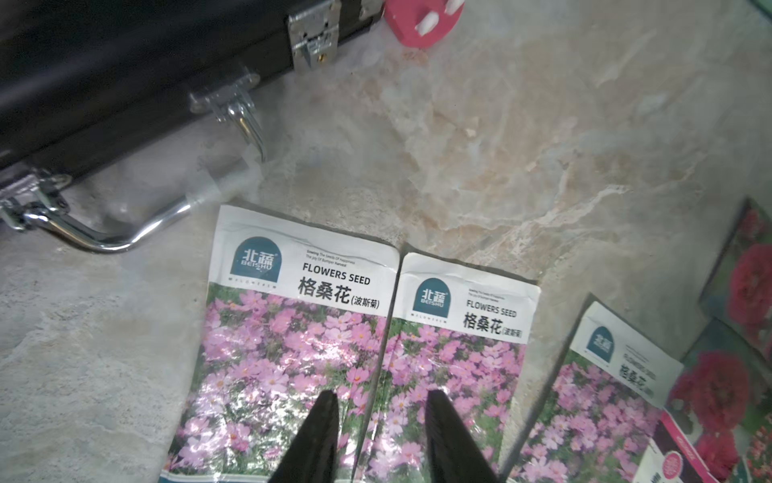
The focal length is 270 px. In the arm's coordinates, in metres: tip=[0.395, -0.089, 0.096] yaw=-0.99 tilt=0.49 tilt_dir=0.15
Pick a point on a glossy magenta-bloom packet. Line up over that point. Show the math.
Glossy magenta-bloom packet: at (298, 299)
Where the gripper would land: (353, 322)
Gap right in the image ≈ -0.034 m
Gap up in the image ≈ 0.016 m
Image right, in the arm's axes = (cos(yaw), sin(yaw)) = (cos(-0.99), sin(-0.99)) = (0.549, -0.836)
Image up, in the arm's axes = (-sin(yaw), cos(yaw)) = (0.836, 0.549)
Move = gap right × image right + gap up × image up = -0.034 × (0.549, -0.836) + 0.016 × (0.836, 0.549) = (-0.005, 0.037) m
Goal = tip + move = (0.395, -0.089) + (-0.005, 0.037) = (0.390, -0.052) m
Distance to move = √((-0.005)² + 0.037²) = 0.037 m
Lined up before moving (within 0.02 m)? 0.037 ≥ 0.02, so no
